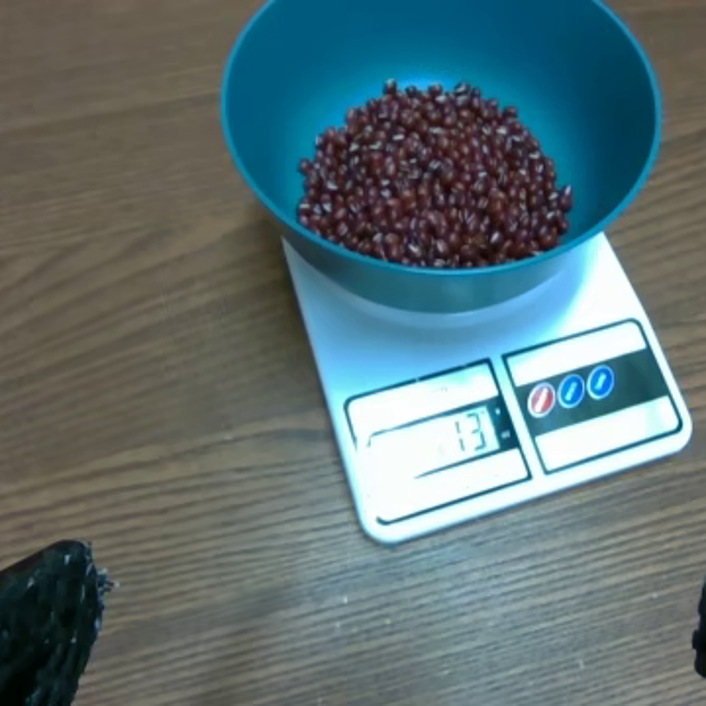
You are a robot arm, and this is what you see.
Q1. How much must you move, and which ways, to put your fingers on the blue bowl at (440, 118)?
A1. Right: 1.3 cm, up: 3.9 cm and forward: 25.5 cm.

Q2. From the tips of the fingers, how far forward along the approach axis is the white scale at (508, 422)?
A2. 16.4 cm.

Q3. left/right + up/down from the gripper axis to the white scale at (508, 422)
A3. Right: 4.2 cm and down: 7.5 cm.

